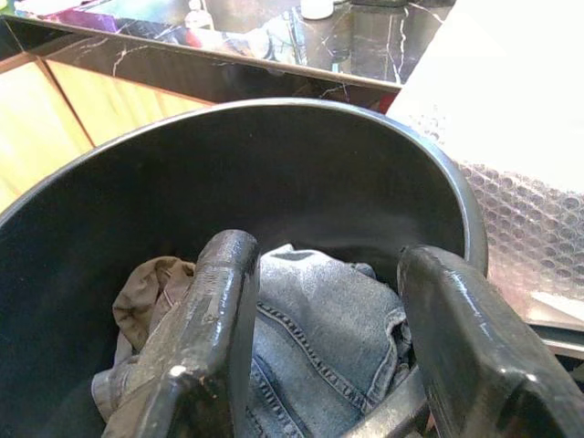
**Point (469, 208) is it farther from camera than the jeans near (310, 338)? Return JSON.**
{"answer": false}

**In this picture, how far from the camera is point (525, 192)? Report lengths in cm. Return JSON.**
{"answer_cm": 24.2}

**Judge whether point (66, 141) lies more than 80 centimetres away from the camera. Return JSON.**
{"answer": true}

